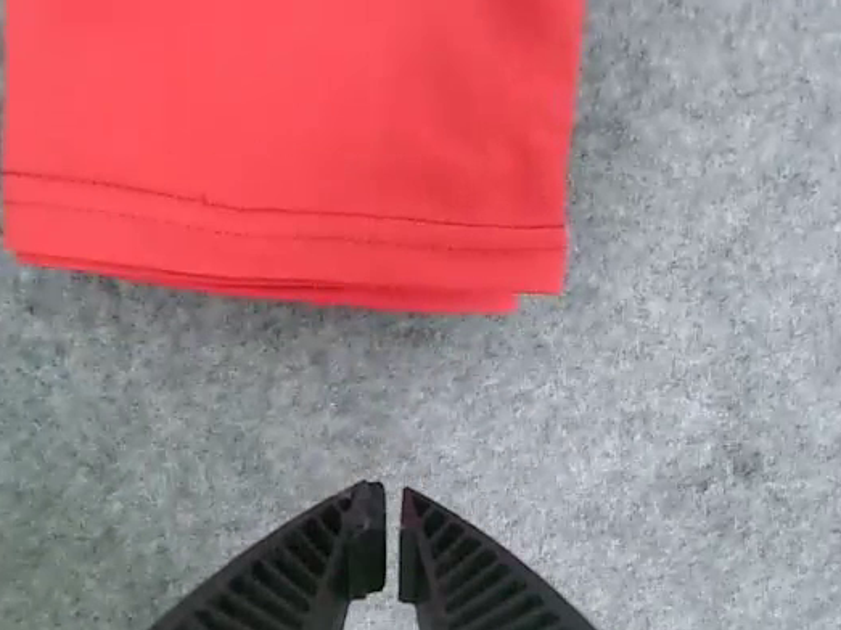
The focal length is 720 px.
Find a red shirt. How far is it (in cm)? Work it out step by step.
Position in the image: (293, 145)
Opposite edges: (2, 156), (566, 156)
Apparent size = 566 - 2 = 564 px
Physical size ≈ 13.9 cm
Distance from the camera = focal length × physical size / apparent size = 720 × 13.9 / 564 = 17.7 cm
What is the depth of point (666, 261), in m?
0.247
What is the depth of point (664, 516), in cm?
26.3
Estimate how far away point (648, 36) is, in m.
0.233
